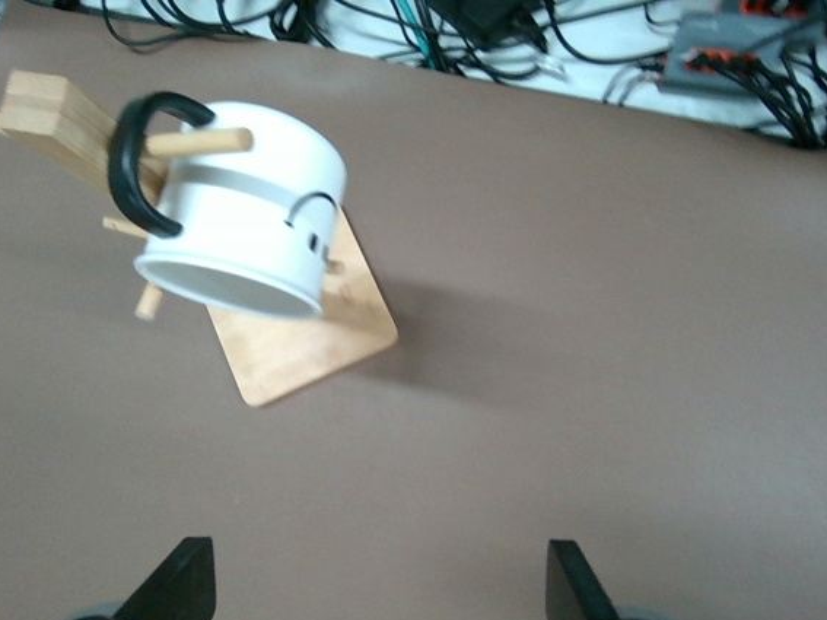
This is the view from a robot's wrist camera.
Check whether the cup @ (244, 203) sits less than 10cm away from the jaw tips.
no
